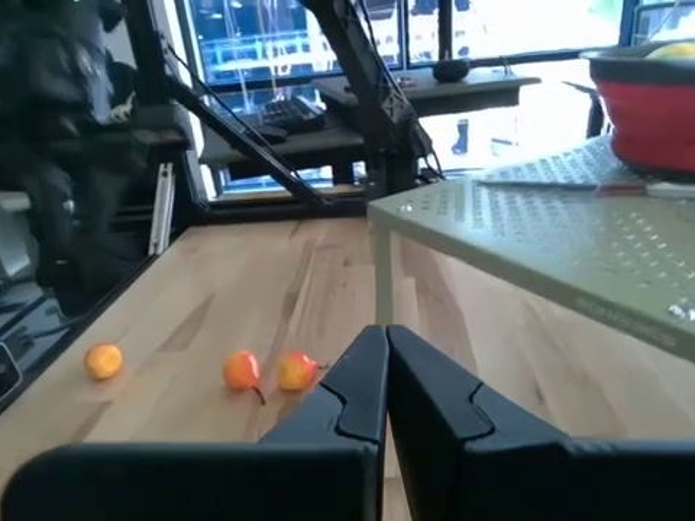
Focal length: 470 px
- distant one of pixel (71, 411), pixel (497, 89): pixel (497, 89)
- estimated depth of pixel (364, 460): 0.035 metres
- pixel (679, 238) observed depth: 0.241 metres
